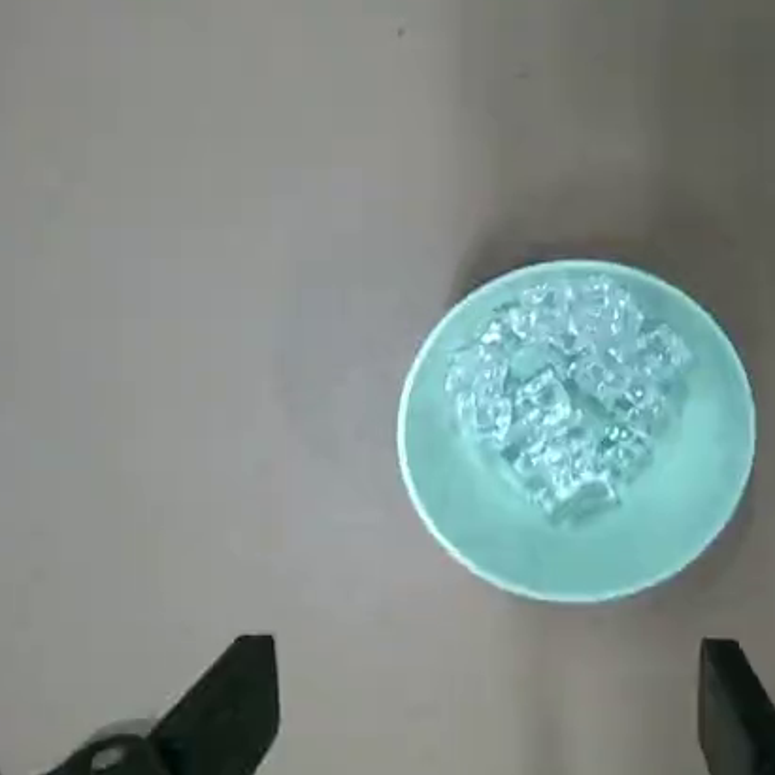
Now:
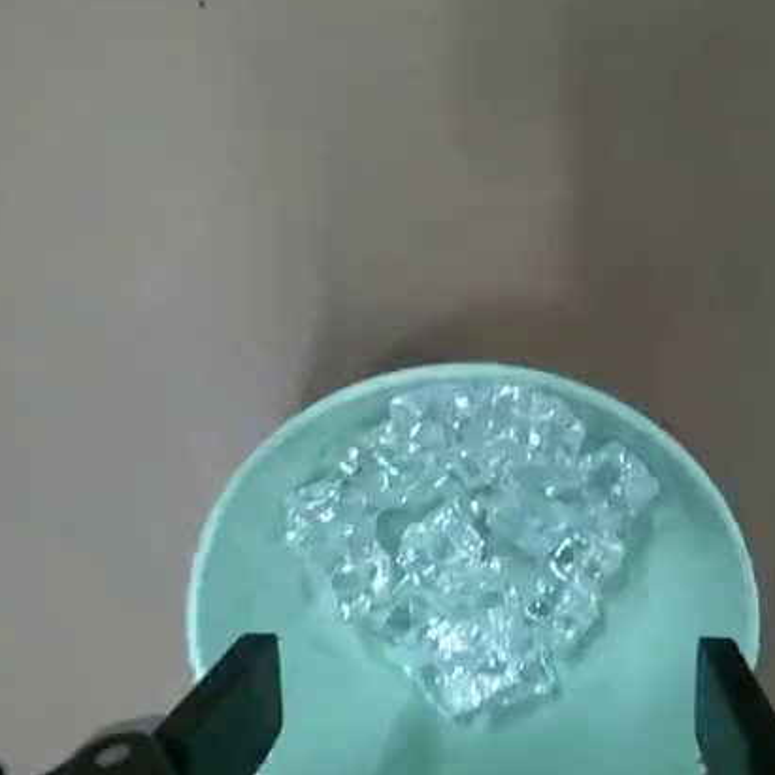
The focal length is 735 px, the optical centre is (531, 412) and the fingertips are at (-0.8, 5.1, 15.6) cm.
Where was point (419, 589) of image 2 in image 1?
[529, 426]
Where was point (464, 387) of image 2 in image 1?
[569, 281]
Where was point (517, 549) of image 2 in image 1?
[595, 399]
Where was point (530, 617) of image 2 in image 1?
[602, 448]
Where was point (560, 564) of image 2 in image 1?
[624, 410]
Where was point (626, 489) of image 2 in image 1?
[670, 357]
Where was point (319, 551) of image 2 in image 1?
[466, 397]
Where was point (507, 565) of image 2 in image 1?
[588, 410]
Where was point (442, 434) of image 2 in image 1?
[550, 315]
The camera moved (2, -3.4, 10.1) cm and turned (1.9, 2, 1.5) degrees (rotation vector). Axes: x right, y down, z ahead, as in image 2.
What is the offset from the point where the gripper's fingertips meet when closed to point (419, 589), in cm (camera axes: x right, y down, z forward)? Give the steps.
Match in image 1: (529, 426)
Lens distortion: small
Corrected for the turn = (529, 426) rotated by (-1.9, -2, -1.5) degrees = (504, 451)
Parallax in y = 451 - 589 = -138 px
Pixels from centre = 451 - 412 = 39 px
Depth = (focal length * move down - pixels from centre * move ahead) / parallax = (735 * (-3.4) - 39 * 10.1) / (-138) = (-2499 - 393.9) / (-138) = -2892.9 / (-138) = 21.0 cm
Right of the camera = (x - centre x) * depth / focal length = (419 - 531) * 21.0 / 735 = -3.2 cm
Down from the camera = (y - centre y) * depth / focal length = (589 - 412) * 21.0 / 735 = 5.1 cm
From the fingertips = (right, down, depth) - fingertips = (-3.2, 5.1, 21.0) - (-0.8, 5.1, 15.6) = (-2.4, 0.0, 5.4) cm
Between the fingers? no
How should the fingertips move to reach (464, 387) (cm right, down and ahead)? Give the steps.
Match in image 1: (569, 281)
Lens distortion: small
Corrected for the turn = (569, 281) rotated by (-1.9, -2, -1.5) degrees = (540, 306)
Parallax in y = 306 - 387 = -81 px
Pixels from centre = 306 - 412 = -106 px
Depth = (focal length * move down - pixels from centre * move ahead) / parallax = (735 * (-3.4) - (-106) * 10.1) / (-81) = (-2499 - (-1070.6)) / (-81) = -1428.4 / (-81) = 17.6 cm
Right of the camera = (x - centre x) * depth / focal length = (464 - 531) * 17.6 / 735 = -1.6 cm
Down from the camera = (y - centre y) * depth / focal length = (387 - 412) * 17.6 / 735 = -0.6 cm
From the fingertips = (right, down, depth) - fingertips = (-1.6, -0.6, 17.6) - (-0.8, 5.1, 15.6) = (-0.8, -5.7, 2.0) cm
Between the fingers? no
